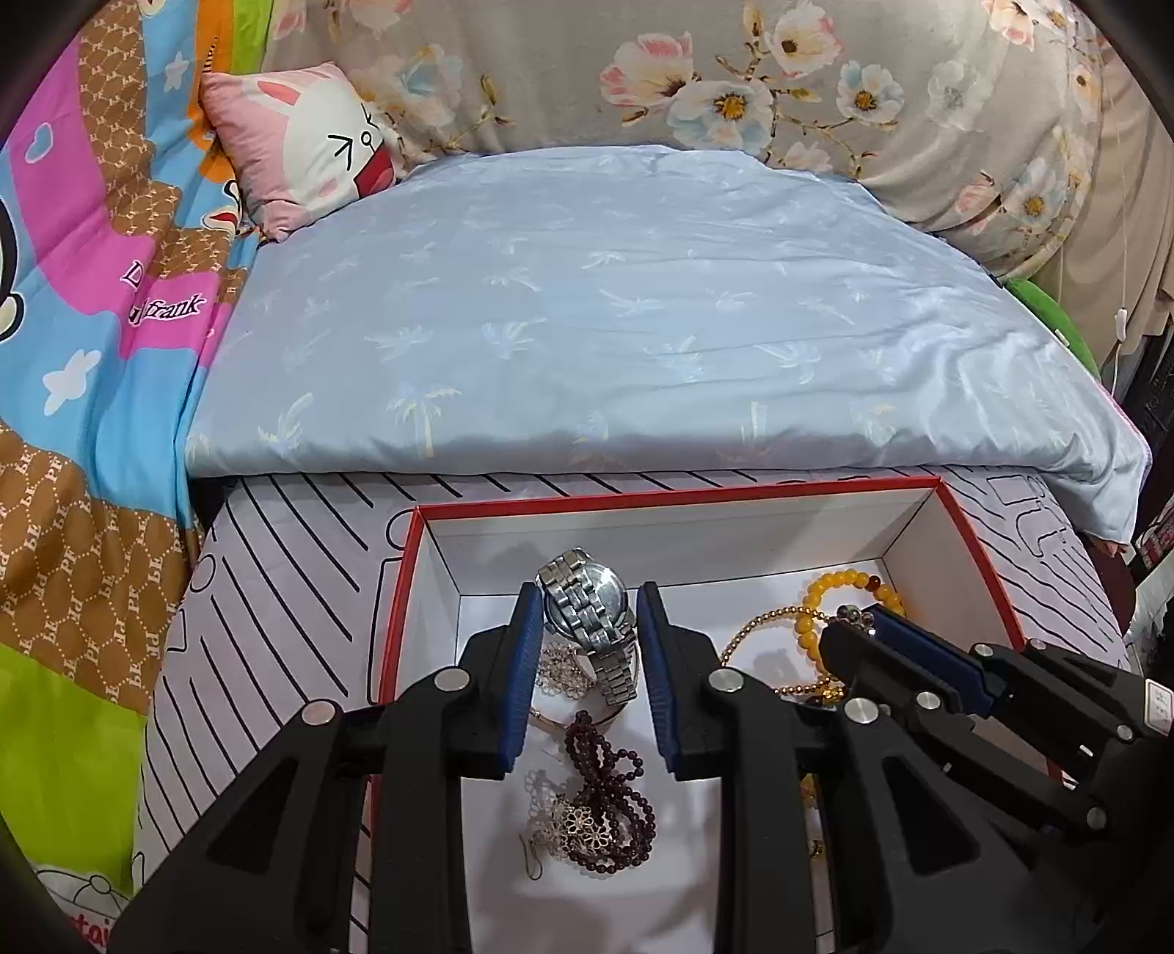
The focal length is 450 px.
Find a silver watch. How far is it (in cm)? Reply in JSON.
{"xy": [585, 607], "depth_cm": 12.1}
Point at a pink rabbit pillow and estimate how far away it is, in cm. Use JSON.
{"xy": [307, 150], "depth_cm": 45.6}
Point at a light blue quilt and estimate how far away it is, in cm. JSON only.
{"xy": [617, 310], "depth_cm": 30.5}
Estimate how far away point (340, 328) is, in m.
0.289
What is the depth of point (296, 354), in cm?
26.8
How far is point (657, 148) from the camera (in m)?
0.720
